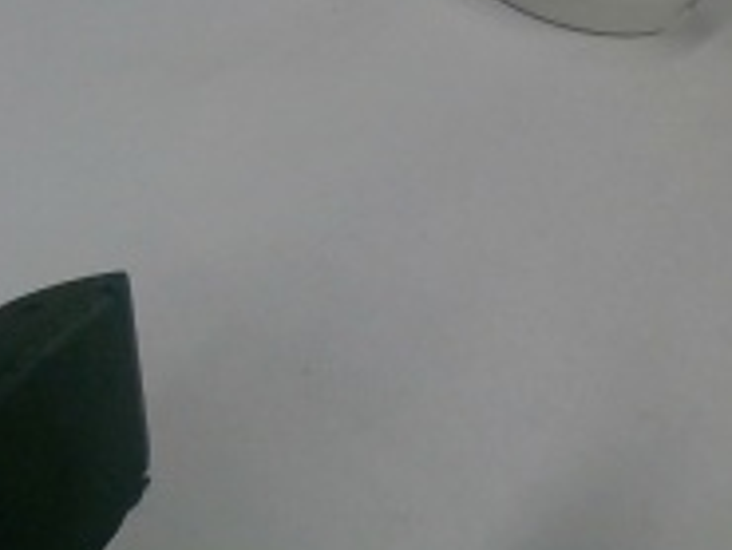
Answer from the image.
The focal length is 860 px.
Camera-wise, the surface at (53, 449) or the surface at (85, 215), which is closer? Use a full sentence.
Comparing the surface at (53, 449) with the surface at (85, 215), the nearer to the camera is the surface at (53, 449).

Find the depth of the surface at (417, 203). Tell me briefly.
The surface at (417, 203) is at a depth of 0.230 meters.

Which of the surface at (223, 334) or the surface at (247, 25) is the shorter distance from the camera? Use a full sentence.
Of the surface at (247, 25) and the surface at (223, 334), the one nearer the lens is the surface at (223, 334).

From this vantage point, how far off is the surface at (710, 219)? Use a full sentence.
As far as I can tell, the surface at (710, 219) is 0.236 meters from the camera.

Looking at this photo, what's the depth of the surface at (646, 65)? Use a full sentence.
The camera sees the surface at (646, 65) at a depth of 0.287 meters.

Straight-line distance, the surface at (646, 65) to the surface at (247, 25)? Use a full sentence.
A straight line from the surface at (646, 65) to the surface at (247, 25) would be 0.135 meters long.

